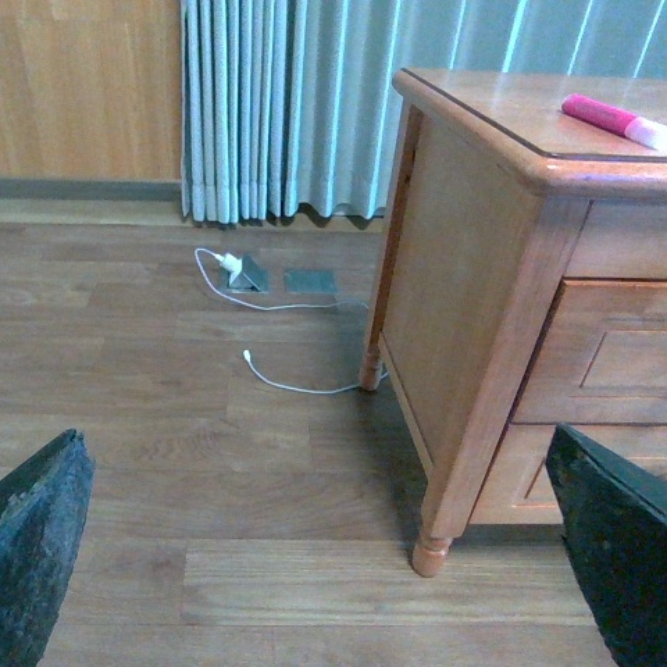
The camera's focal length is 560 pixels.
Prompt: How far from the tips of my gripper is the pink marker near (655, 135)? I need it in metres.
Response: 0.426

